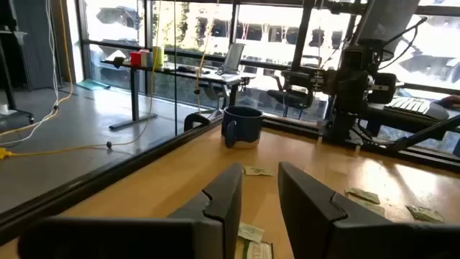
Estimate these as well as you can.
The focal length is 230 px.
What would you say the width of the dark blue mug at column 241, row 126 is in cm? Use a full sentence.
Width-wise, the dark blue mug at column 241, row 126 comes in at 10.3cm.
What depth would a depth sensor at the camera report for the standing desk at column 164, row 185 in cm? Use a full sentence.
From the lens, the standing desk at column 164, row 185 is about 41.4cm away.
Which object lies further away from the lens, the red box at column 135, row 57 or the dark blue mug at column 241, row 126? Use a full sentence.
Of the red box at column 135, row 57 and the dark blue mug at column 241, row 126, the one farther from the camera is the red box.
